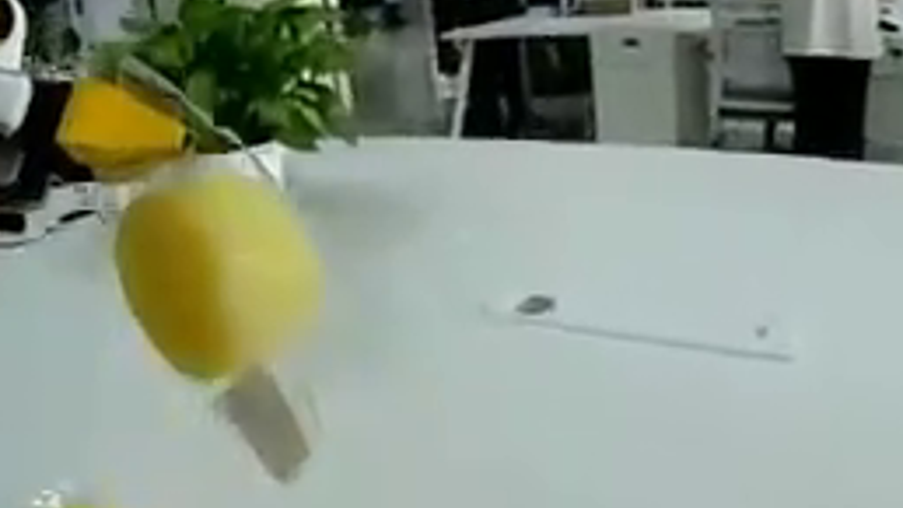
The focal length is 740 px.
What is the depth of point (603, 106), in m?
3.23
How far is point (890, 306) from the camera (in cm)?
58.8
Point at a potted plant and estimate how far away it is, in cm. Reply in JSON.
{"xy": [264, 71], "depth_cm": 84.8}
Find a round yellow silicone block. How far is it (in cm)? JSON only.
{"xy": [215, 257], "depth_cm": 25.1}
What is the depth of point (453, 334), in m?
0.66
